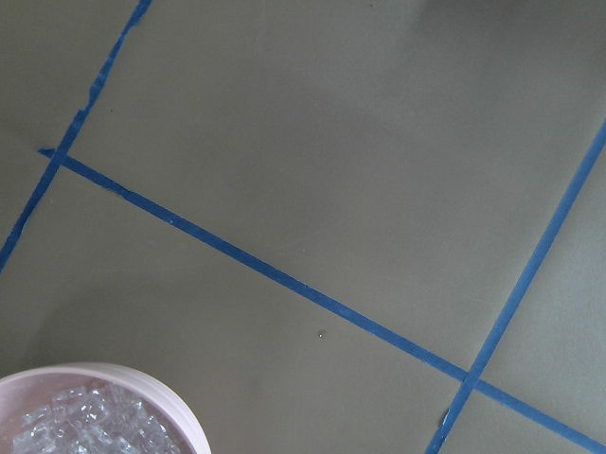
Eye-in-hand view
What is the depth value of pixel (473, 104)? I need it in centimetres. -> 37.3 centimetres
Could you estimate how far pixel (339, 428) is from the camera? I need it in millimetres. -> 370 millimetres
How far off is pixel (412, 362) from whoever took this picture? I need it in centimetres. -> 37.0 centimetres
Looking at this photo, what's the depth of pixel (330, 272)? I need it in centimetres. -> 37.2 centimetres
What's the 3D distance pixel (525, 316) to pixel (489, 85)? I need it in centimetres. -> 19.9 centimetres
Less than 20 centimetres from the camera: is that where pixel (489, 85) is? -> No
